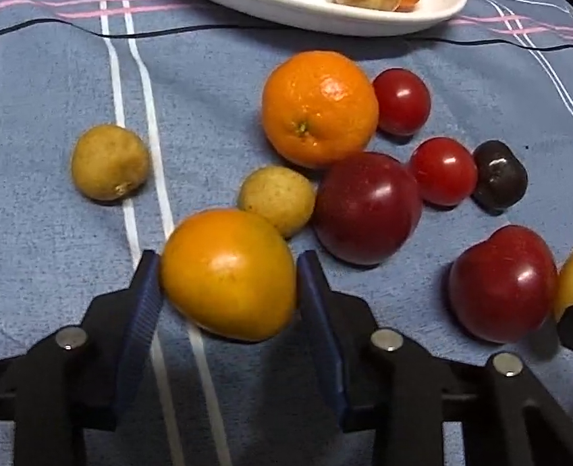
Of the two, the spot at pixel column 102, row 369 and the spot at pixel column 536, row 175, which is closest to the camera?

The nearer to the camera, of the spot at pixel column 102, row 369 and the spot at pixel column 536, row 175, is the spot at pixel column 102, row 369.

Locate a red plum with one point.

column 366, row 206

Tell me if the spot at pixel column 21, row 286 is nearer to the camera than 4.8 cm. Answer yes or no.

no

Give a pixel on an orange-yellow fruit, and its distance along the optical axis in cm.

column 227, row 273, 10.6 cm

